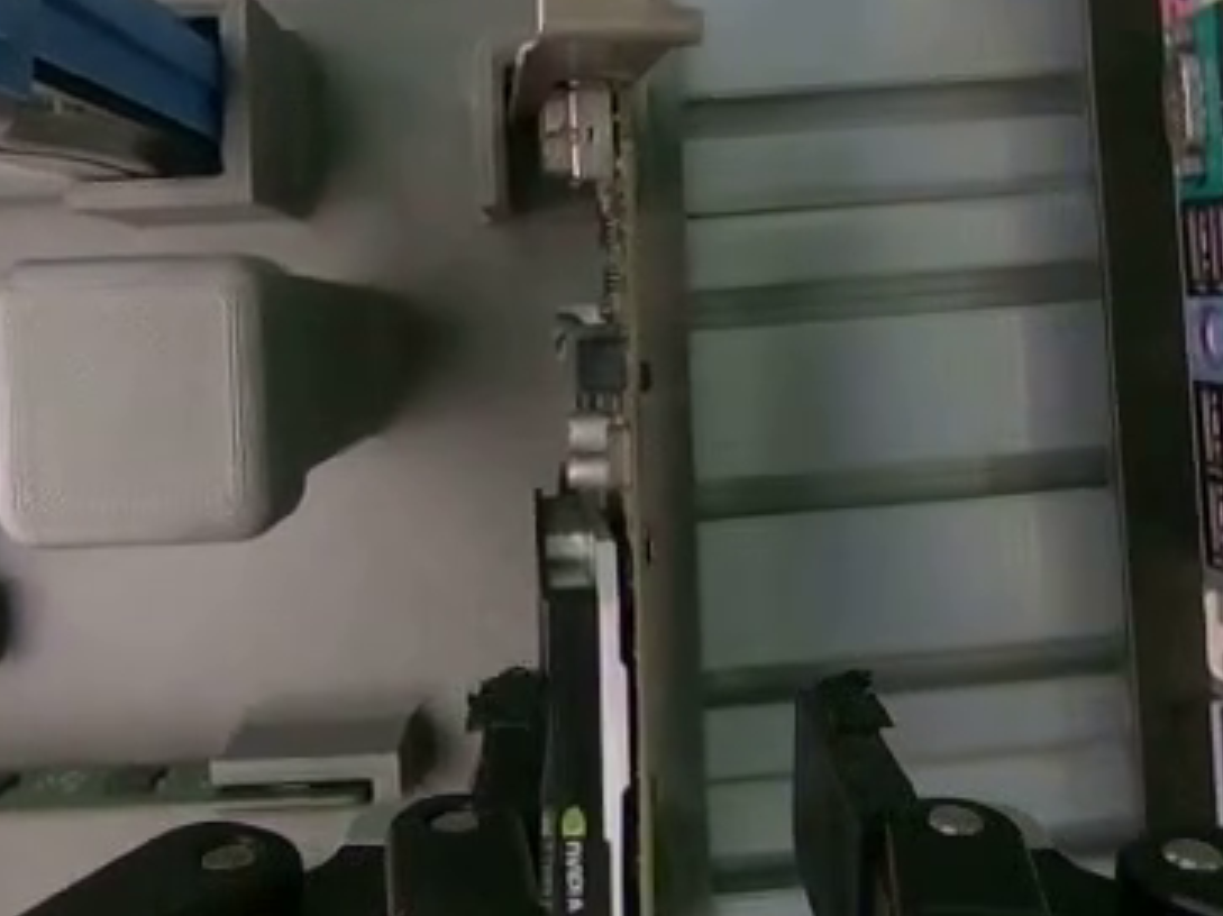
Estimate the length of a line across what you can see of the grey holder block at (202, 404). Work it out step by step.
True span ≈ 2.8 cm
Endpoints: (202, 257), (202, 540)
Span in pixels = 540 - 257 = 283 px
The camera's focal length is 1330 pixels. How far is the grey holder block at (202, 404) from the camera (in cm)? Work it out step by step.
Distance = focal length × true span / span in pixels = 1330 × 2.8 / 283 = 13.2 cm
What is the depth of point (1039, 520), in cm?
27.7
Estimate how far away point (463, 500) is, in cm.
27.2
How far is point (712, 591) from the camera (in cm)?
27.9
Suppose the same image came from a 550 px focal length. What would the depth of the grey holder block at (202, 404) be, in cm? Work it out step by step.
Distance = focal length × true span / span in pixels = 550 × 2.8 / 283 = 5.4 cm
